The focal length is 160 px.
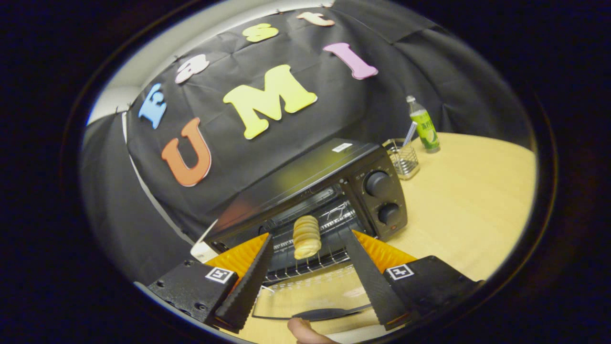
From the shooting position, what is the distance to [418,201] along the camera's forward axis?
0.268m

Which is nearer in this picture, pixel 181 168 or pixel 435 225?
pixel 435 225

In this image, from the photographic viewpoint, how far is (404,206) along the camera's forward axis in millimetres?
196

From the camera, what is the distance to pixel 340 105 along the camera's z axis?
54.4 centimetres

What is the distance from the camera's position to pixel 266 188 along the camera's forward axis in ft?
0.931

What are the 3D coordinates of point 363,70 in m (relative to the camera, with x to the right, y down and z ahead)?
(0.240, -0.549, 0.499)

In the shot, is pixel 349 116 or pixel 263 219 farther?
pixel 349 116

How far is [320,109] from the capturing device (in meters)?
0.551

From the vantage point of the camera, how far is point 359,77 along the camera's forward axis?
0.509 metres

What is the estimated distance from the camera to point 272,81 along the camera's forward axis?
1.790ft

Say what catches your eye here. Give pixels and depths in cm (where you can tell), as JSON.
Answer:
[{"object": "bread", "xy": [306, 237]}, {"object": "rack", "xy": [310, 260], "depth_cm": 24.2}, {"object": "open toaster oven", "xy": [329, 191]}]

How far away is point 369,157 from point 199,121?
0.751 m

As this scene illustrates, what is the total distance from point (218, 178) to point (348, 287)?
2.096ft

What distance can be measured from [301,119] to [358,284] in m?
0.598

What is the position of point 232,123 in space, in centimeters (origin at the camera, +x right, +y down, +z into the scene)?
(-32.4, -26.5, 56.4)

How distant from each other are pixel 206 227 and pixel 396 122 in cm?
107.5

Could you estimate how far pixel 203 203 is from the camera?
0.606m

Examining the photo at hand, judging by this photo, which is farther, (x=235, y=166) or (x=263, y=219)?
(x=235, y=166)
